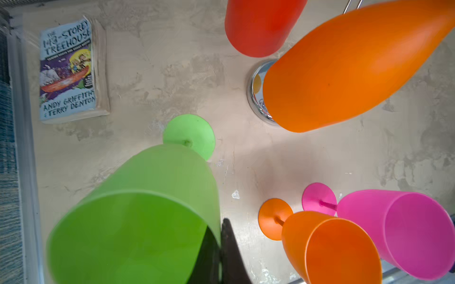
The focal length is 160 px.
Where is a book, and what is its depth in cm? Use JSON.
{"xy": [73, 85], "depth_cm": 31.9}
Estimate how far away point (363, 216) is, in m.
0.20
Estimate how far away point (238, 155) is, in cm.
34.4
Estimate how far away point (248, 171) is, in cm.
33.9
